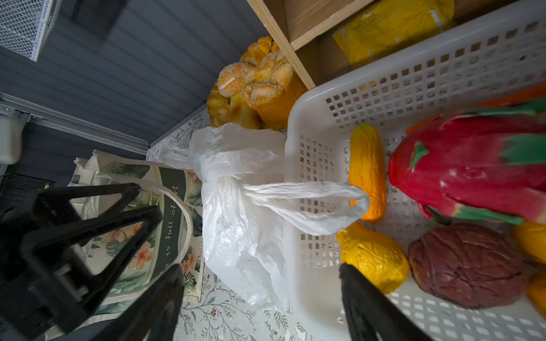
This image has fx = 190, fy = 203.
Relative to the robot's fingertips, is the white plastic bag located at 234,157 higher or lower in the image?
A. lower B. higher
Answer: B
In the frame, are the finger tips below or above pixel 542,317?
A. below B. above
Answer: B
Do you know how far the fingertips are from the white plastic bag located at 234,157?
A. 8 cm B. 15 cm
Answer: B
